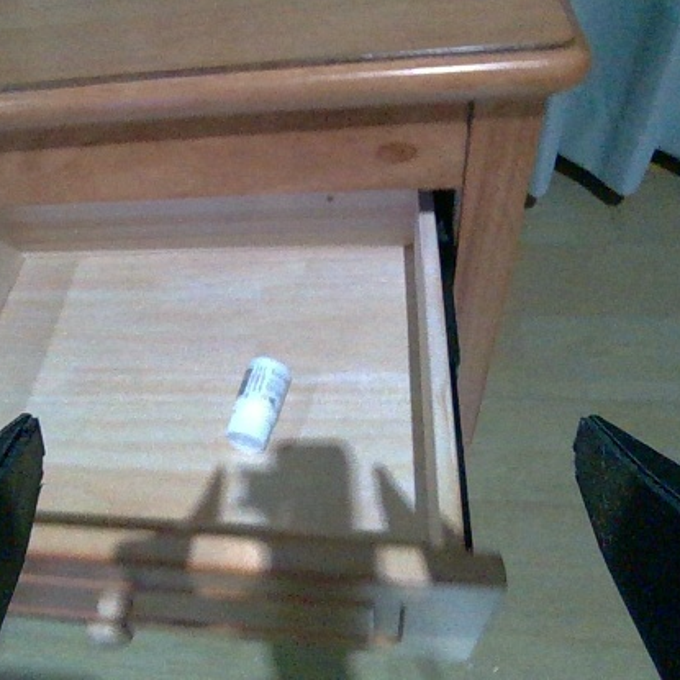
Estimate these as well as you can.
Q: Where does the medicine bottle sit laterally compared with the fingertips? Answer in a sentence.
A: My estimate is 6 mm to the left.
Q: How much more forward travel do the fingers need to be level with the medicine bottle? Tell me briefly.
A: Estimated 260 mm.
